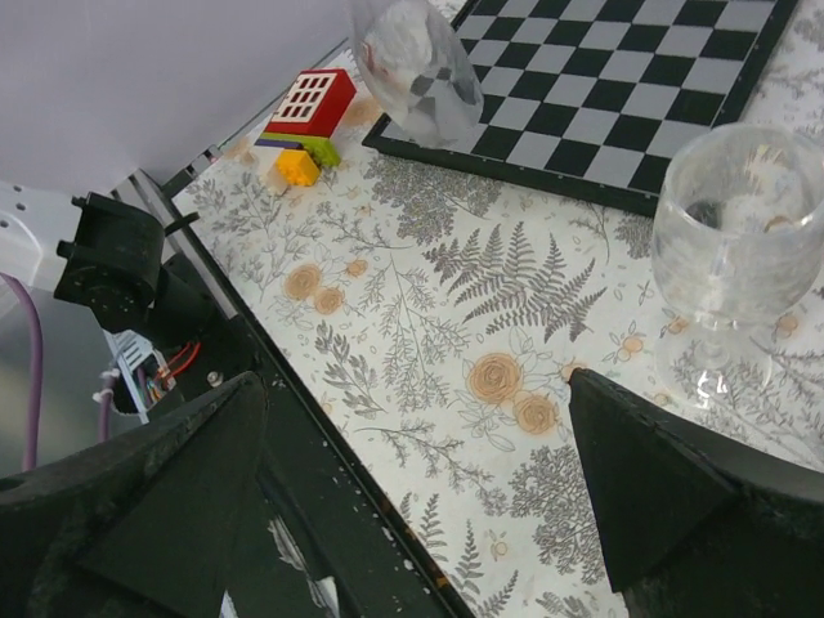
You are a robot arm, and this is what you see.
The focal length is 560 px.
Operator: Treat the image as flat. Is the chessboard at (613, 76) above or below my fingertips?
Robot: above
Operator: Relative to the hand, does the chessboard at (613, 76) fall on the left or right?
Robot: right
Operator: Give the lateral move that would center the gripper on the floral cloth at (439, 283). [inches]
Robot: 0.7 inches right
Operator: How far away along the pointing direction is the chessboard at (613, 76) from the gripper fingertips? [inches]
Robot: about 15.1 inches
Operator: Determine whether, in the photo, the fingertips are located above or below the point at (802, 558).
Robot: above
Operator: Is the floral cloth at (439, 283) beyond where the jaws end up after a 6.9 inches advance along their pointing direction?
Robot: yes
